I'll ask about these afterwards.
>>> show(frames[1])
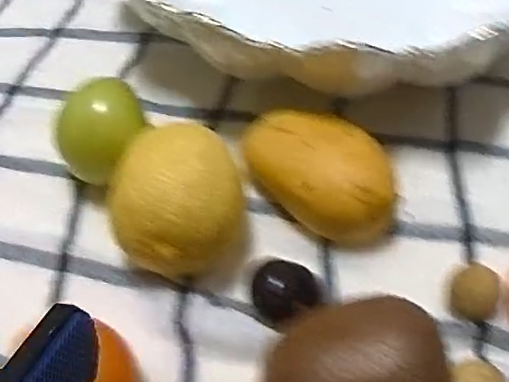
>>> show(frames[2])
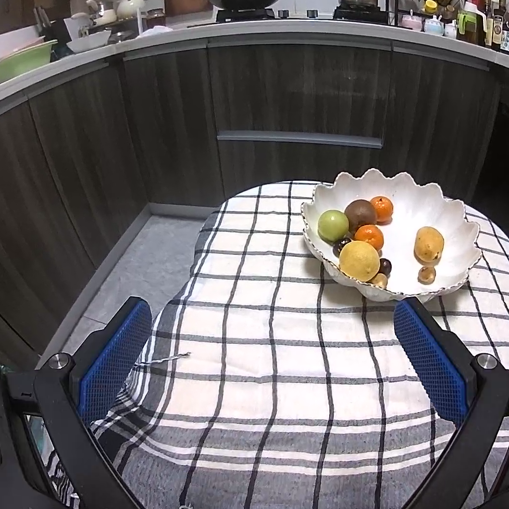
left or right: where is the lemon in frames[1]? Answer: left
